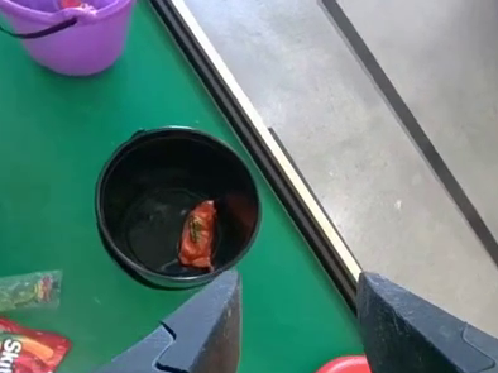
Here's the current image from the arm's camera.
Q: What distance along the pointing axis separates the jaws from the red pack near (18, 352)? Roughly is fine. Tell me briefly.
A: Around 224 millimeters forward.
Q: What distance along the pointing axis separates the jaws from the black cup near (173, 170)? Roughly is fine. Tell me briefly.
A: Around 347 millimeters forward.
Q: What's the lateral misalignment of the red pack near (18, 352) relative to the jaws? Roughly is fine. Tell me briefly.
A: For the red pack near (18, 352): 252 millimeters to the left.
Q: In the wrist camera's image, what's the vertical gap between the red pack near (18, 352) and the gripper's pointing direction? Roughly is fine. Tell me briefly.
A: 195 millimeters down in the tool frame.
Q: Is the black cup near (173, 170) left or right of the gripper, and by how much? Roughly is fine. Answer in a sentence.
A: It's 119 millimeters to the left.
